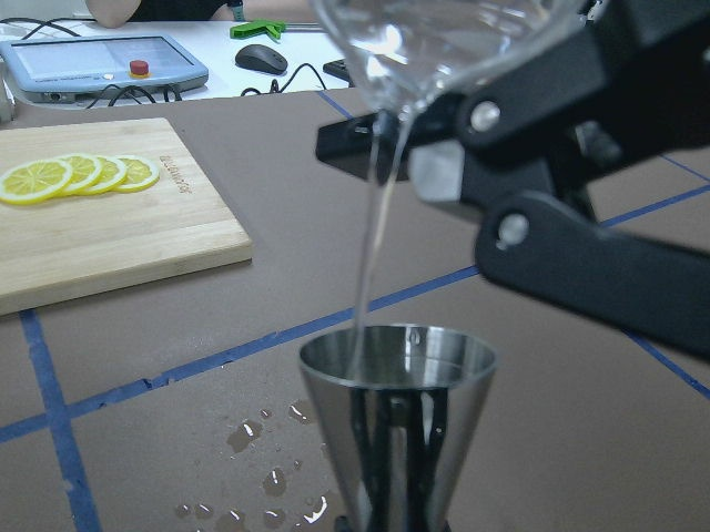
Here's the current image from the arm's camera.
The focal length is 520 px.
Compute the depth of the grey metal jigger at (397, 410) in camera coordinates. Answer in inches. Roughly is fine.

Looks like 4 inches.

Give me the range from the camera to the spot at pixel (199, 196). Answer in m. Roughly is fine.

Somewhere near 0.44 meters.

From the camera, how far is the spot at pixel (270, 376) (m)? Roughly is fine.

Looks like 0.33 meters.

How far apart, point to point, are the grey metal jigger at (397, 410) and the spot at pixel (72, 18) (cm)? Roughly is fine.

Straight line: 131 centimeters.

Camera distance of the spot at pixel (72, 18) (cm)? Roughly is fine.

Roughly 111 centimeters.

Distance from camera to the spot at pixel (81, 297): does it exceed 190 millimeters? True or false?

true

